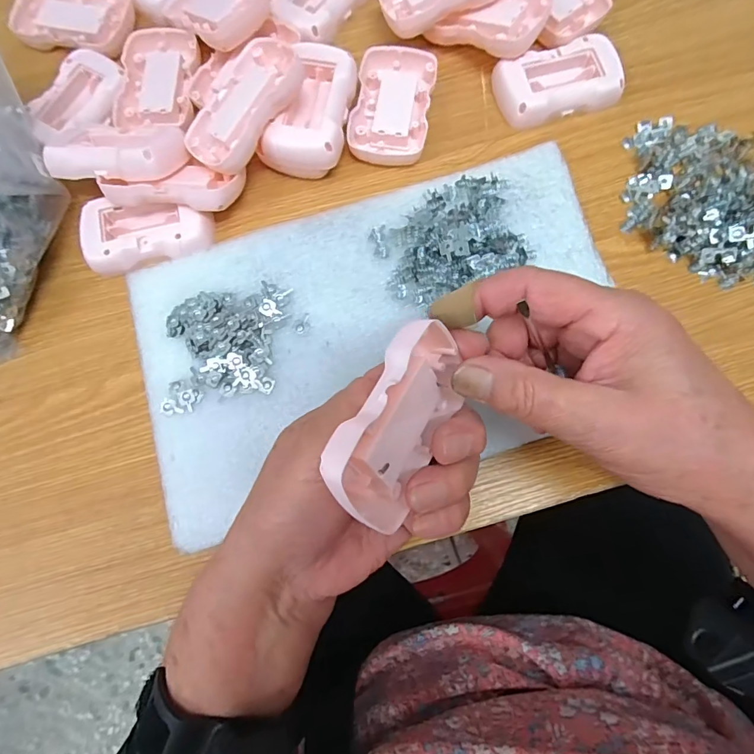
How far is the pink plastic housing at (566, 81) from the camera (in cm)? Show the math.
Endpoints: (495, 102), (622, 65)
Real size ≈ 9.5 cm
Size in the image = √((622 - 495)² + (102 - 65)²) = 132 px
Focal length ≈ 450 px
Depth = focal length × real size / size in the image = 450 × 9.5 / 132 = 32.4 cm
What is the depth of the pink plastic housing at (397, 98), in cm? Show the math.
Endpoints: (401, 46), (381, 165)
Real size ≈ 8.8 cm
Size in the image = √((401 - 381)² + (165 - 46)²) = 121 px
Depth = focal length × real size / size in the image = 450 × 8.8 / 121 = 32.7 cm
